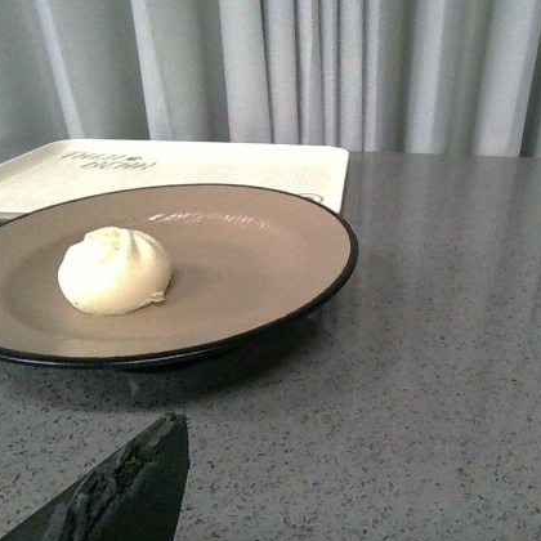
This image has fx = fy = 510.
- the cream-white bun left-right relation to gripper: left
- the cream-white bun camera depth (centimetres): 26.2
